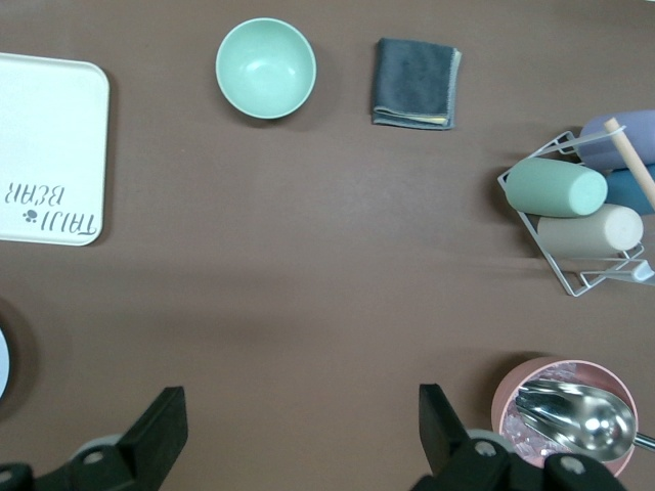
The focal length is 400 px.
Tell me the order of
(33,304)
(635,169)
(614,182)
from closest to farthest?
(635,169), (614,182), (33,304)

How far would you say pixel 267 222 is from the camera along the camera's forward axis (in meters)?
0.599

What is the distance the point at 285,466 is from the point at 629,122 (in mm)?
680

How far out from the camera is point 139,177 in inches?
23.10

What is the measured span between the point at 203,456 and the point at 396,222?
47.2 centimetres

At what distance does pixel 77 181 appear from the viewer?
580 mm

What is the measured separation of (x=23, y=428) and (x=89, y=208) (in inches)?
13.85

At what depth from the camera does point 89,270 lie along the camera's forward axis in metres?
0.590

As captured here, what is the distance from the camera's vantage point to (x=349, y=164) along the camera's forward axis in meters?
0.599

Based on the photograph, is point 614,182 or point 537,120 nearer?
point 614,182

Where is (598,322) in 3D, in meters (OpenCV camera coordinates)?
(0.430, 0.121, 0.630)

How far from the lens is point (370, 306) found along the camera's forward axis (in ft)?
2.010

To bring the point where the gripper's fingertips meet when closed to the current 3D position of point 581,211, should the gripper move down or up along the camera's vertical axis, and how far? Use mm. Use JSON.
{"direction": "up", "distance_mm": 102}

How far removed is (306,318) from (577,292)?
429 millimetres

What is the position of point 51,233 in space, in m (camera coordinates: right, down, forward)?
(-0.412, -0.020, 0.581)

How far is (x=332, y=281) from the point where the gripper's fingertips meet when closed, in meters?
0.444

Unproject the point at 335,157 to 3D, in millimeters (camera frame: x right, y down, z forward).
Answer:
(8, -136, 598)

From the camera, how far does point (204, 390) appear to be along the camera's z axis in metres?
0.608

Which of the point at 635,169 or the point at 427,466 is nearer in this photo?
the point at 635,169

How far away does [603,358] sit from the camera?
633 mm

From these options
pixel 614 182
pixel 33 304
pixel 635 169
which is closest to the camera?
pixel 635 169

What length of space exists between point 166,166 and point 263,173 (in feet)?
0.474

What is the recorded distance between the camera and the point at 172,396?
0.454 ft

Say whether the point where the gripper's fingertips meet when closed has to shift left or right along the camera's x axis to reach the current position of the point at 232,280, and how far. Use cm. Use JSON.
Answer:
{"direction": "left", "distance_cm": 13.6}

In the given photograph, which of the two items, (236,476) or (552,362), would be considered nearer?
(552,362)

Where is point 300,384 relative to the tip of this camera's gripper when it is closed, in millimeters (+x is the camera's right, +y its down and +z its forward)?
(-35, 153, 450)

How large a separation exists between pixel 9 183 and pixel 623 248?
2.725 ft
